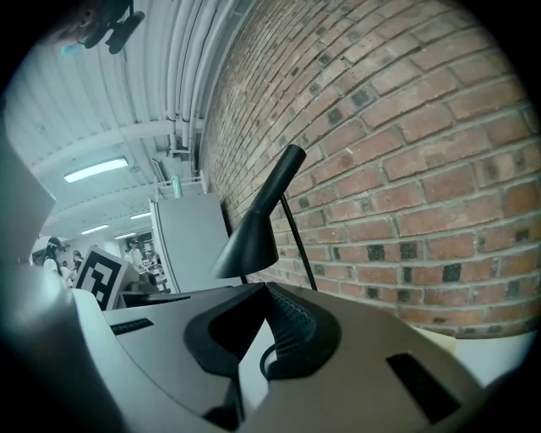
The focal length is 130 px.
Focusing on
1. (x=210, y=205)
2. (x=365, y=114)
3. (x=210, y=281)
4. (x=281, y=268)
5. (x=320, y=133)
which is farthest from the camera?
(x=210, y=205)

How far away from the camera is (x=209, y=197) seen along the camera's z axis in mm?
959

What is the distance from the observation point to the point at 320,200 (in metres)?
0.35

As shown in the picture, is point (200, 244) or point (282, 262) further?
point (200, 244)

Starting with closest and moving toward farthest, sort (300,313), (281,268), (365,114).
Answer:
(300,313) < (365,114) < (281,268)

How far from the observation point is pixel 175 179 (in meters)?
0.87

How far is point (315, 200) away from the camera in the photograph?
36.5 centimetres

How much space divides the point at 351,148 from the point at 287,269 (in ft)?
1.64

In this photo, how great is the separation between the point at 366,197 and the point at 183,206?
1.04 metres

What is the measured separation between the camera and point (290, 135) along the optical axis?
14.89 inches

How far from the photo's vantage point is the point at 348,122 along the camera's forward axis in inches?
9.04

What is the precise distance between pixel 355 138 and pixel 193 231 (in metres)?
1.01

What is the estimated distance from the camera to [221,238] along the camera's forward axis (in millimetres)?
947

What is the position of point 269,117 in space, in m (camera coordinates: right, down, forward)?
(-0.006, -0.399, 0.431)

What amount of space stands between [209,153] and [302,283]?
152.7 centimetres

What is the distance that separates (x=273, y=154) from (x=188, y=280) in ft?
3.10

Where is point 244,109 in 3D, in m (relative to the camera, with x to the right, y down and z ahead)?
(-0.137, -0.575, 0.546)

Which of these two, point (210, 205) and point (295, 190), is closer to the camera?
point (295, 190)

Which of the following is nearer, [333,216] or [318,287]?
[333,216]

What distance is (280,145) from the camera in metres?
0.43

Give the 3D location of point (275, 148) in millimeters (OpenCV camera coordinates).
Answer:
(16, -268, 451)

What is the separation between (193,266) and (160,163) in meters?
1.93

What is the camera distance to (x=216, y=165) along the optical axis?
110.2 cm
